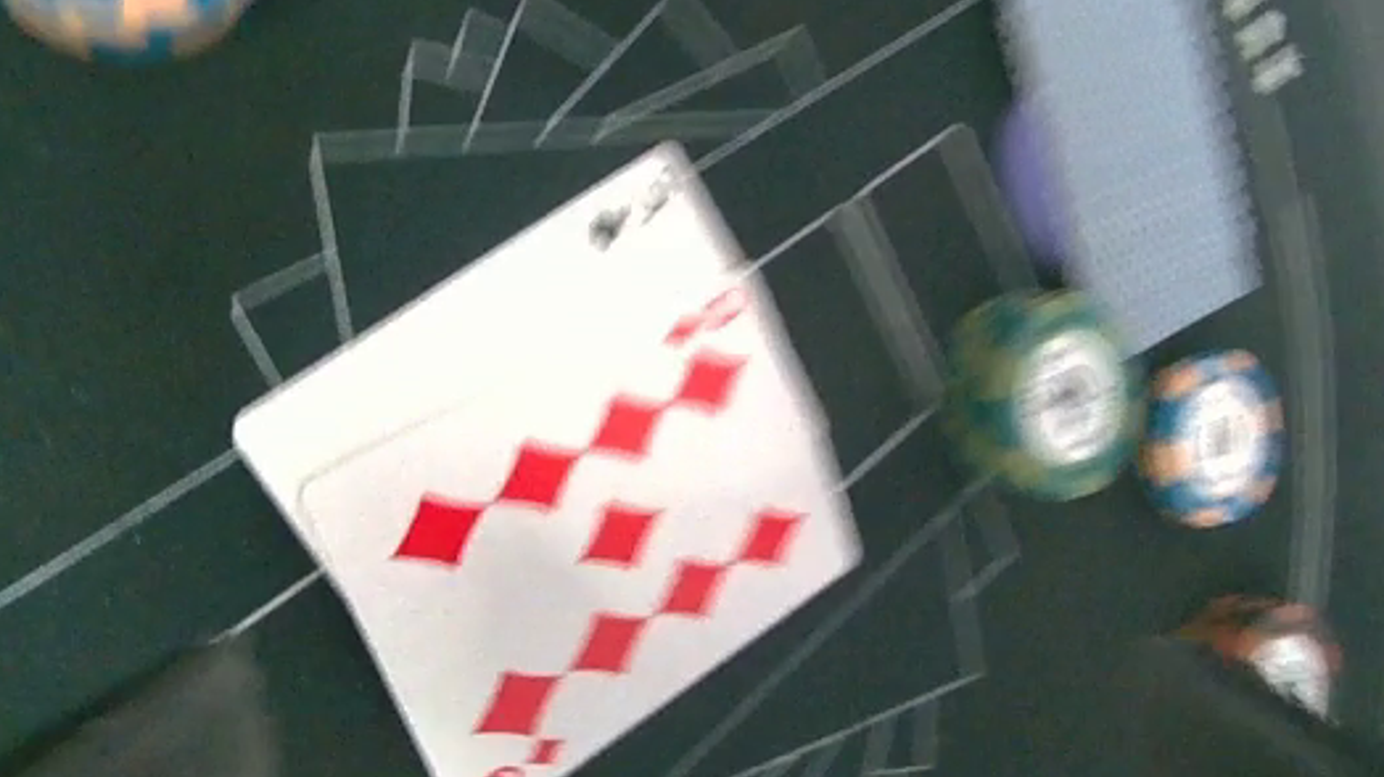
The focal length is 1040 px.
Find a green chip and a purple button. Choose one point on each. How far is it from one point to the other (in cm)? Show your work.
Green chip: at (1044, 392), depth ≈ 19.8 cm
Purple button: at (1031, 188), depth ≈ 21.9 cm
Offset in the image plane ≈ 4.2 cm
Depth offset = 21.9 − 19.8 = 2.1 cm
Distance = √(offset in the image plane² + depth offset²) = √(4.2² + 2.1²) = 4.7 cm
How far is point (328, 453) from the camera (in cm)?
14.7
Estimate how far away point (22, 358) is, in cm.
13.0
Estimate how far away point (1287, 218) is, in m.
0.27
